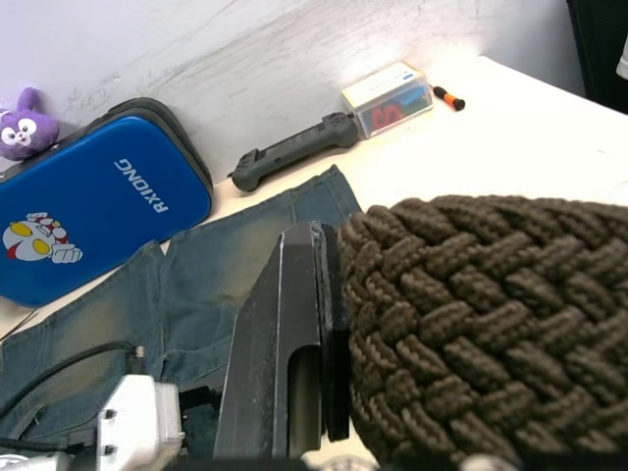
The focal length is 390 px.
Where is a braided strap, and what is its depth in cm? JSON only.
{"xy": [487, 303], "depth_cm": 6.0}
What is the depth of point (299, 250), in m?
0.073
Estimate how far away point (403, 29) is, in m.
0.634
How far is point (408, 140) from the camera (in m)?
0.565
